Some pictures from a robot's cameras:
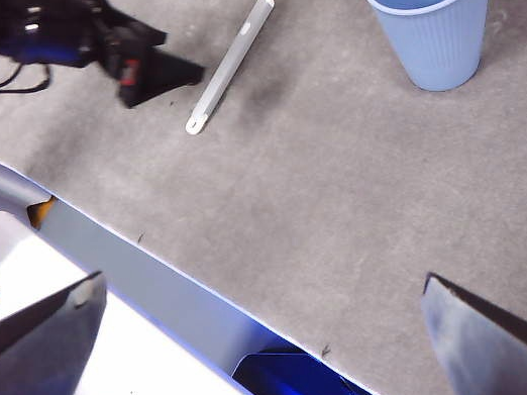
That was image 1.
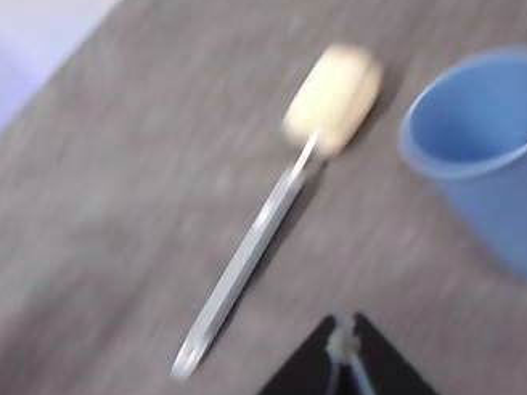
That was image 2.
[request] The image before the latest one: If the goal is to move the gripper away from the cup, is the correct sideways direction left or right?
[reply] left
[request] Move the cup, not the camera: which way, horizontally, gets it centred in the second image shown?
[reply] left
